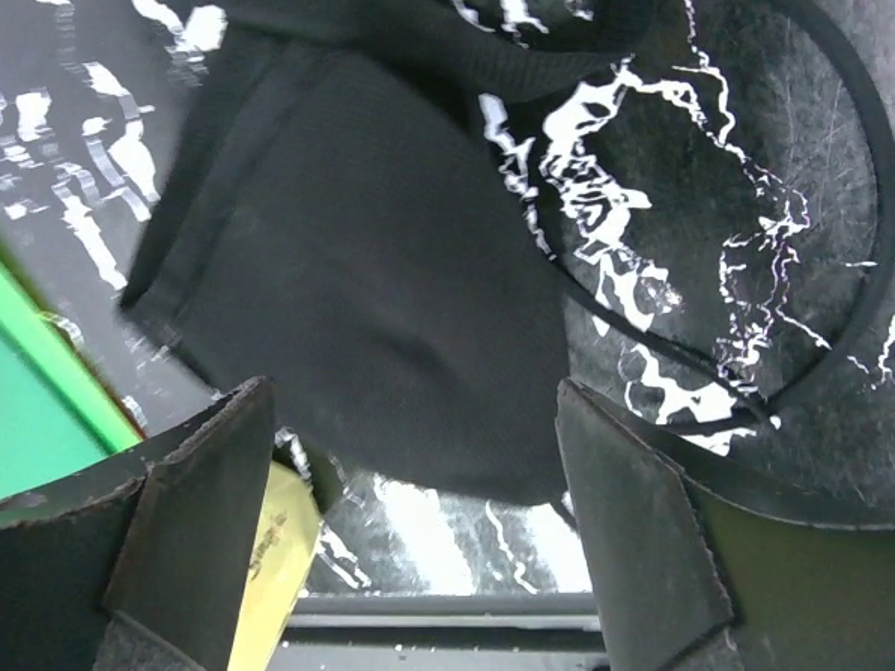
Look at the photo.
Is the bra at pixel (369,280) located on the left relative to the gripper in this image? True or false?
true

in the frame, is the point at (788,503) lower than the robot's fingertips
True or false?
true

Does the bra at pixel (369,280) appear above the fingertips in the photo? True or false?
true

